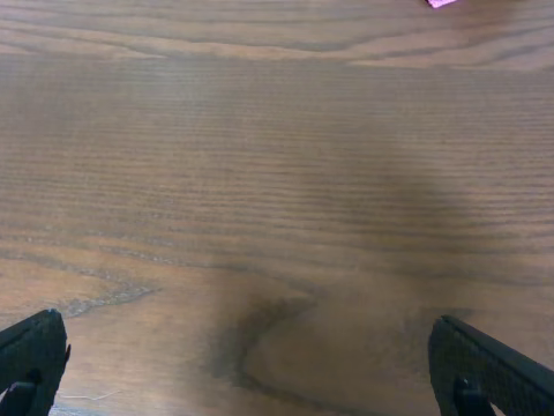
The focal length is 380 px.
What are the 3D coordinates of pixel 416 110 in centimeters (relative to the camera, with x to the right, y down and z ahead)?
(9.3, -6.6, 26.2)

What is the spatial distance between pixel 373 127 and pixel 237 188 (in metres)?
0.101

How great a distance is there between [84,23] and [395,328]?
0.321 metres

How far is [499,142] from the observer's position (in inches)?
9.88

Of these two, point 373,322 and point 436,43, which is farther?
point 436,43

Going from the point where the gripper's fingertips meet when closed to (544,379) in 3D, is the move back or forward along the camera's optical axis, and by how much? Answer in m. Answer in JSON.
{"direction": "back", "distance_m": 0.027}

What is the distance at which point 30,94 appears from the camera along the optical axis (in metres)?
0.253

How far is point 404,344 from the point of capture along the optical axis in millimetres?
185

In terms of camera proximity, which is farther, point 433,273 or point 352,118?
point 352,118

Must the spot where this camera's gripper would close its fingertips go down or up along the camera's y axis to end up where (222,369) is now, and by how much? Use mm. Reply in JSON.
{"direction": "down", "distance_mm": 41}

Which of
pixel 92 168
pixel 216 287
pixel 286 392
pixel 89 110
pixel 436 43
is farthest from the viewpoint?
pixel 436 43

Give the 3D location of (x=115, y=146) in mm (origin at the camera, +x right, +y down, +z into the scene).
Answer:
(-104, -40, 234)

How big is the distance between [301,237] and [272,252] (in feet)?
0.061

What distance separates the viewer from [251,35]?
0.969ft

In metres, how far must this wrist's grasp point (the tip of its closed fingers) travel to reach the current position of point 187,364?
0.094

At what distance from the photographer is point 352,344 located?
18.3 cm

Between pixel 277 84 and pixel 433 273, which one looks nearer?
pixel 433 273

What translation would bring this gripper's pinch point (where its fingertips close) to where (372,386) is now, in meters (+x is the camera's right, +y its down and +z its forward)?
(0.052, 0.047, 0.080)

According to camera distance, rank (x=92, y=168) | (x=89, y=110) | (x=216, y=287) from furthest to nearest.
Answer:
(x=89, y=110)
(x=92, y=168)
(x=216, y=287)

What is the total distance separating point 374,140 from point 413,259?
0.269ft

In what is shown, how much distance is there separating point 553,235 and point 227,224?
18.0 centimetres

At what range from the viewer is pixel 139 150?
0.233m

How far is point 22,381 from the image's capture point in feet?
0.251

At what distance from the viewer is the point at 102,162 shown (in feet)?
0.745

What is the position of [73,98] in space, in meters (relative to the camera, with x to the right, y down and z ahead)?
(-0.145, -0.078, 0.252)

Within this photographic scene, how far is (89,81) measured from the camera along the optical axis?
26.2cm

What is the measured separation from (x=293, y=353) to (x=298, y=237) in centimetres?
6.1
